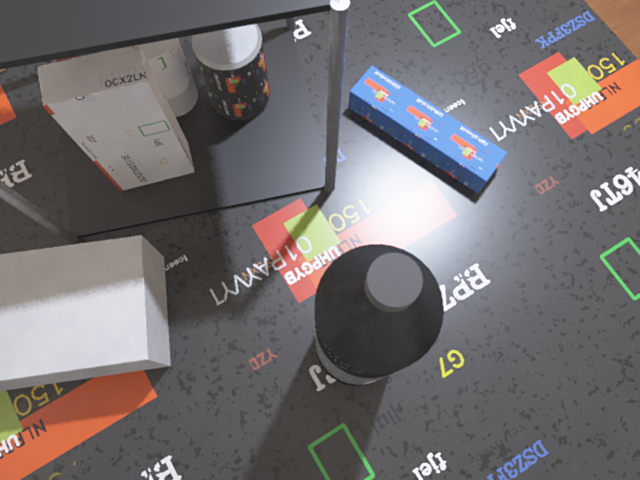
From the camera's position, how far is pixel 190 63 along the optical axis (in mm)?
685

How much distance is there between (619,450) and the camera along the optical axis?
55.7 cm

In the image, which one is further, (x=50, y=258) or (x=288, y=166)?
(x=288, y=166)

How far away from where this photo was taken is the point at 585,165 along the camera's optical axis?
0.652 meters

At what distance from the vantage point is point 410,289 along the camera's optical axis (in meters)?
0.289

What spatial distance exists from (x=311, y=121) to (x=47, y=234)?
1.104 ft

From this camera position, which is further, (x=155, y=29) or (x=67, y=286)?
(x=67, y=286)

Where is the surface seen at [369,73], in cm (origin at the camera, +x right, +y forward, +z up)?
(5.9, 64.6, 19.9)

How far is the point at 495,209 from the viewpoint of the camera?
0.635 meters

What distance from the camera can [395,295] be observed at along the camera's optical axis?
28.8cm

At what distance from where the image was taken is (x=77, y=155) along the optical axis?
64.6 centimetres

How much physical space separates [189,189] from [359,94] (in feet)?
0.753

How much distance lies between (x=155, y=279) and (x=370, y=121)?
1.040 feet

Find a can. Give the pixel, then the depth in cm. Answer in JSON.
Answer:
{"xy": [234, 70], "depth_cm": 56.2}

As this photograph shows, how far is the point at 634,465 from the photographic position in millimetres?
553

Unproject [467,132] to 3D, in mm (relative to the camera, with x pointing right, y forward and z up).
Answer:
(170, 624, 124)

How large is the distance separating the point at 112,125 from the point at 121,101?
0.126ft

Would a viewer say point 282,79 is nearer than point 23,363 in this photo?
No

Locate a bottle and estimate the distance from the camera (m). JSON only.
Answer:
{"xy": [375, 313], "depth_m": 0.312}
